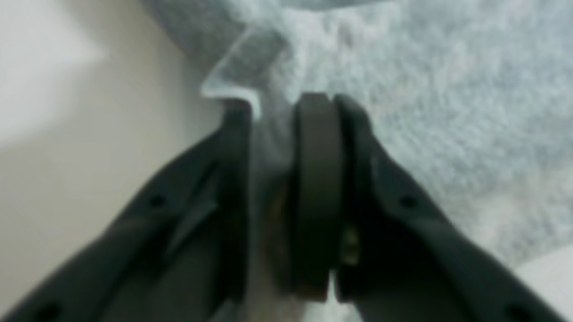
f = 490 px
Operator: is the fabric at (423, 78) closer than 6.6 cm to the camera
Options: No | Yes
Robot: No
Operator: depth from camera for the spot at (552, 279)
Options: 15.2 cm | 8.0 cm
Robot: 15.2 cm
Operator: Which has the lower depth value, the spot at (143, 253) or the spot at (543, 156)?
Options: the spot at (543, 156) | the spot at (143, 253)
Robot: the spot at (143, 253)
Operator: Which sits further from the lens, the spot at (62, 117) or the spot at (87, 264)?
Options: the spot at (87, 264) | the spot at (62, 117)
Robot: the spot at (62, 117)
